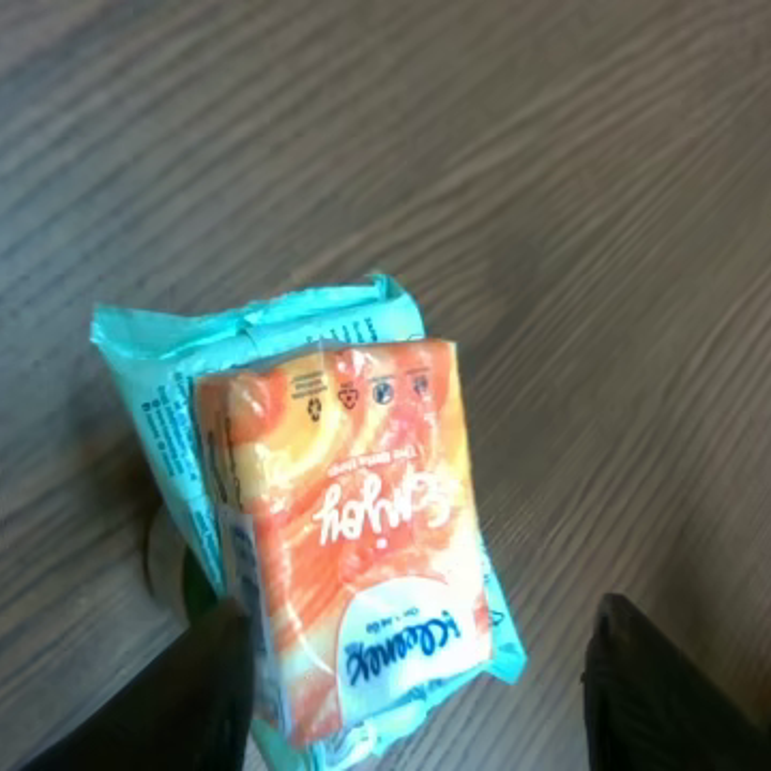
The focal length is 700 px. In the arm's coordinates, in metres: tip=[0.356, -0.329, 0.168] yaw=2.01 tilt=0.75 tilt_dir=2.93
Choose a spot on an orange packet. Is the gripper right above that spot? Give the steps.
Orange packet: at (333, 427)
Where the gripper would land: (293, 586)
Offset right in the image ≈ 0.006 m
Offset up in the image ≈ 0.030 m
Image right, in the arm's axes = (cos(yaw), sin(yaw)) = (cos(2.01), sin(2.01)) = (-0.425, 0.905)
Image up, in the arm's axes = (-sin(yaw), cos(yaw)) = (-0.905, -0.425)
Move = offset right · image right + offset up · image up = 0.006 · (-0.425, 0.905) + 0.030 · (-0.905, -0.425) = (-0.030, -0.007) m
Goal = tip + move = (0.356, -0.329) + (-0.030, -0.007) = (0.326, -0.336) m
Distance to move = √((-0.030)² + (-0.007)²) = 0.031 m
Lined up (within 0.02 m)? 0.031 ≥ 0.02, so no
